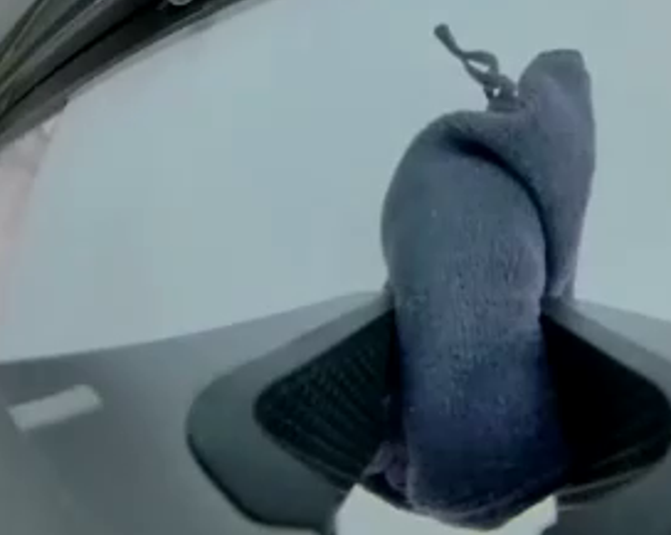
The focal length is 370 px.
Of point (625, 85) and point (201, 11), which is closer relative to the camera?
point (625, 85)

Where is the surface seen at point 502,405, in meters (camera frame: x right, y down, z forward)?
(0.039, 0.037, 0.093)

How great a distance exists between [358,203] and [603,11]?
0.14 m

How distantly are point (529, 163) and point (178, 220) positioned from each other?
0.643 ft

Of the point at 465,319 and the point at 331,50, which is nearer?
the point at 465,319

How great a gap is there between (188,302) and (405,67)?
0.16m

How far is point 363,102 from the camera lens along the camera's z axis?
17.0 cm

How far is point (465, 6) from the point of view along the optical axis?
14.8 cm

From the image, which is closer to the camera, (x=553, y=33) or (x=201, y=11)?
(x=553, y=33)

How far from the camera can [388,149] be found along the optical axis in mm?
156

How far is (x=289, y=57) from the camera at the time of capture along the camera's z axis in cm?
21.2

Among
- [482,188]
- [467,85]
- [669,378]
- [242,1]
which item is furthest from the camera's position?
[242,1]

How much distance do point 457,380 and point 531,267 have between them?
0.116 feet

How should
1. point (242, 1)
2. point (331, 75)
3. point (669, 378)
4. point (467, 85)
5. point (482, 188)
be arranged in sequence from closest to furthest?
point (669, 378) < point (482, 188) < point (467, 85) < point (331, 75) < point (242, 1)

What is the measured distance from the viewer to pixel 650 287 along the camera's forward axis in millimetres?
90

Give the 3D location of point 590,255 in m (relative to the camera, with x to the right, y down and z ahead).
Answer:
(0.078, 0.001, 0.102)

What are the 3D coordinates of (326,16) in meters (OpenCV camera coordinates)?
(-0.015, -0.155, 0.206)

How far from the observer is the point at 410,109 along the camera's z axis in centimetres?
15.3

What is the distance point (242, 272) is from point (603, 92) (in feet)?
0.57

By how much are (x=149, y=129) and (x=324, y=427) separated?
27.2 cm

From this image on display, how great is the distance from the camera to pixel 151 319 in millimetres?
217

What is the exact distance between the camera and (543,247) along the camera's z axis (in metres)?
0.10

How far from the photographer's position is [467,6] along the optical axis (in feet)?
0.48
